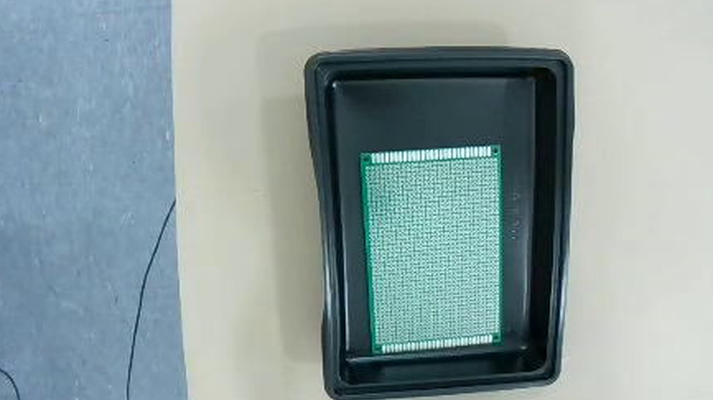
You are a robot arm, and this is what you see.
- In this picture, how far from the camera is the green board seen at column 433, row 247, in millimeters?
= 333
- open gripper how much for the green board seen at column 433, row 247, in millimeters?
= 78
